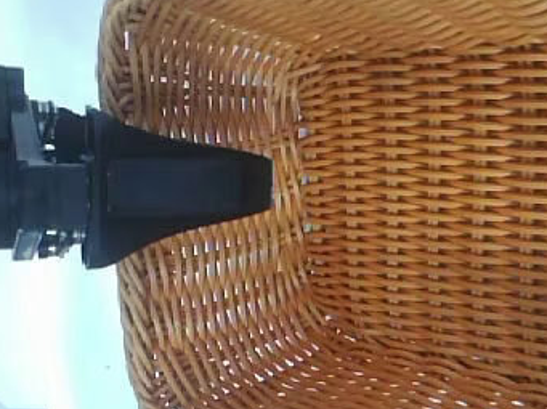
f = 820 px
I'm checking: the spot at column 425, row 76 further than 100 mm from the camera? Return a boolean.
True
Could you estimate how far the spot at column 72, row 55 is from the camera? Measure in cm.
Approximately 52.1 cm.
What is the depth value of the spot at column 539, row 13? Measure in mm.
Approximately 248 mm.
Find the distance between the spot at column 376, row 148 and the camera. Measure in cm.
Approximately 33.1 cm.
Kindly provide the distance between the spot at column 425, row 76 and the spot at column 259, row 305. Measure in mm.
Approximately 127 mm.
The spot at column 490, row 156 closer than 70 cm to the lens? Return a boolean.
True
